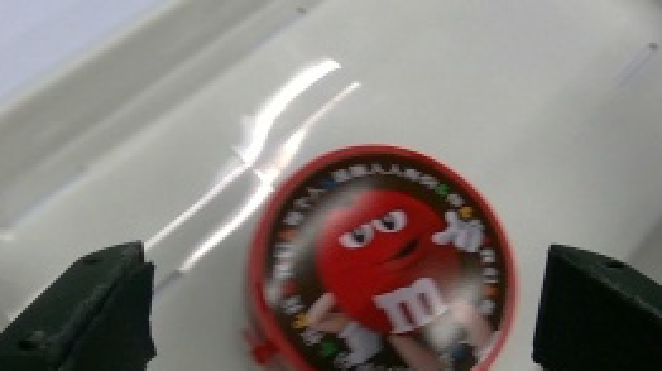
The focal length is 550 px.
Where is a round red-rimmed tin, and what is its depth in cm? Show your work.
Pixel: (382, 278)
Opposite edges: (251, 278), (516, 278)
Span in pixels = 516 - 251 = 265 px
Real span ≈ 6.4 cm
Depth = focal length · real span / span in pixels = 550 · 6.4 / 265 = 13.3 cm
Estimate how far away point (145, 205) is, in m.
0.207
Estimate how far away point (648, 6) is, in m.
0.261
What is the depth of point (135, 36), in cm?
18.9
